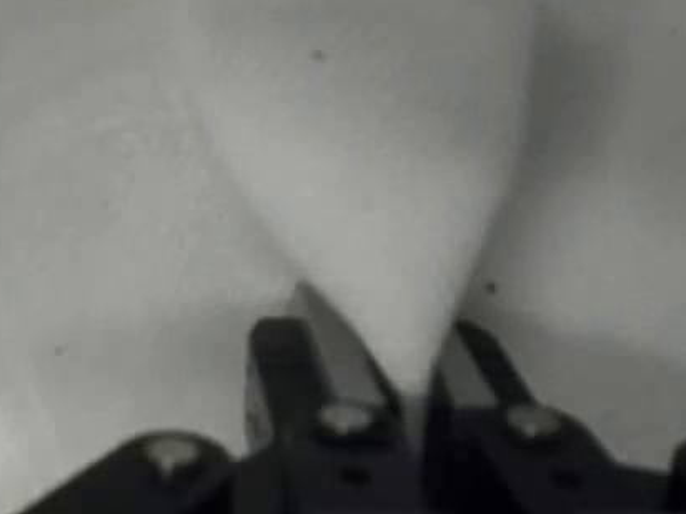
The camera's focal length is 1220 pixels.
By my estimate, the spot at (140, 413) is 18.1 centimetres from the camera.
By my estimate, the spot at (215, 434) is 18.0 centimetres from the camera.
By my estimate, the spot at (65, 128) is 18.1 centimetres from the camera.
